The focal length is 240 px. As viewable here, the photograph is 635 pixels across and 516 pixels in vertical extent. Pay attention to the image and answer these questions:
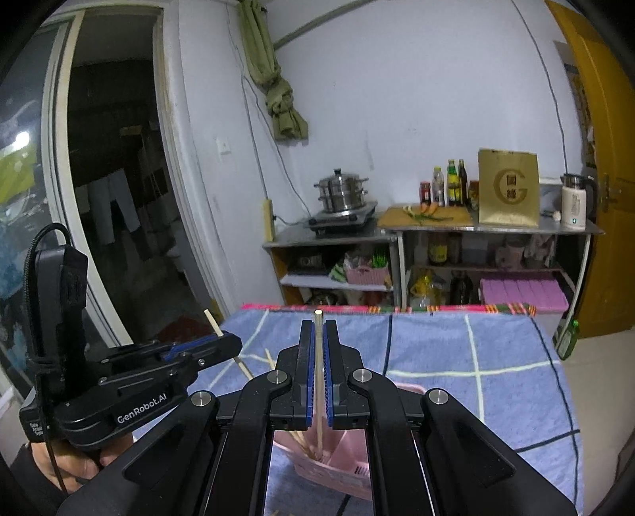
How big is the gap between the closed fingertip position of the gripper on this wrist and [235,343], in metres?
0.08

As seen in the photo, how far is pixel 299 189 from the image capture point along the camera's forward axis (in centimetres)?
165.6

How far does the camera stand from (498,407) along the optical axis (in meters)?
0.24

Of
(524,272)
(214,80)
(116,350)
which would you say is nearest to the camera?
(116,350)

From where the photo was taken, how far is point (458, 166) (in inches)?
43.61

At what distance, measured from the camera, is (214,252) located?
3.745ft

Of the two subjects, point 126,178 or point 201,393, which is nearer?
point 201,393

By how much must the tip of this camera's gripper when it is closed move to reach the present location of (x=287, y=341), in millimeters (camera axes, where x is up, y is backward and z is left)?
(-128, -386, 64)

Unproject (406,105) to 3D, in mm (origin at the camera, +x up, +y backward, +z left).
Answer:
(931, -1120, -528)

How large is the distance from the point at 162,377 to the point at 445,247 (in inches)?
55.75

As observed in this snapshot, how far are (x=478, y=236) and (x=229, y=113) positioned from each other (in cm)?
151.7

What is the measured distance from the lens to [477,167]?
1.08 metres

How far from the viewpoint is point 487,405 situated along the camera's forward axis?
9.96 inches

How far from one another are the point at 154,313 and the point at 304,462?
9.231 feet

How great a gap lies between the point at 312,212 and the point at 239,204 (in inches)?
24.70

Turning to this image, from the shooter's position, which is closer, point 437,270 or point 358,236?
point 358,236

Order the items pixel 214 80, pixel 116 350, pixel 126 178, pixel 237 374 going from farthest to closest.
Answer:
pixel 126 178 → pixel 214 80 → pixel 237 374 → pixel 116 350

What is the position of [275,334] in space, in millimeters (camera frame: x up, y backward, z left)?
(-157, -545, 93)

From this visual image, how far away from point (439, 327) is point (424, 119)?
123.4 centimetres

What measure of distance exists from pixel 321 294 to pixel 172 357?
1.44 meters

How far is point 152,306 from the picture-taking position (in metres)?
2.51

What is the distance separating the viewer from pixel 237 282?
123.8cm

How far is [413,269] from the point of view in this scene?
135.6cm

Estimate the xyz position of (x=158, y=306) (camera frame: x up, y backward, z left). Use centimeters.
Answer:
(-47.3, -246.2, 188.4)

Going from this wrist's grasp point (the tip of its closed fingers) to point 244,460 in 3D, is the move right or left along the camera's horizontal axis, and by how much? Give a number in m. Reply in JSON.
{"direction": "left", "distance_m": 0.019}

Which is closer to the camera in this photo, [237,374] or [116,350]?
[116,350]

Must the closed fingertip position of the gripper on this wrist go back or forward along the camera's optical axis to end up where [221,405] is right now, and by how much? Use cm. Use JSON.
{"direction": "back", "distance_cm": 6.1}
